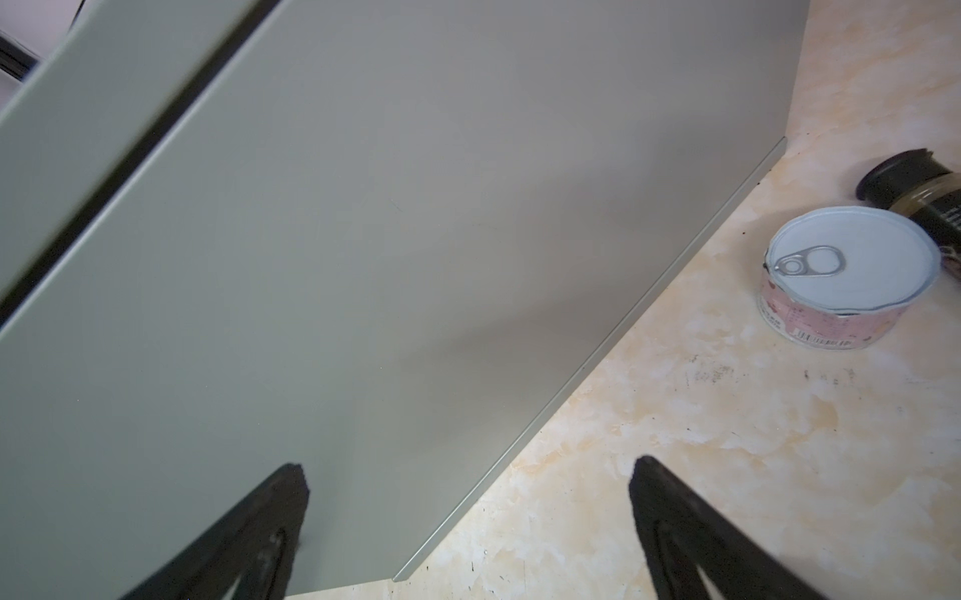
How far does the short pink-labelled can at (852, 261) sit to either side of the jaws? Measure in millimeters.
Roughly 246 mm to the right.
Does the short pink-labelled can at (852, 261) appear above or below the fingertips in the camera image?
The short pink-labelled can at (852, 261) appears above the fingertips in the camera image.
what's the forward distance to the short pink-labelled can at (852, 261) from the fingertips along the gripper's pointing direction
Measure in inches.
About 5.2 in.
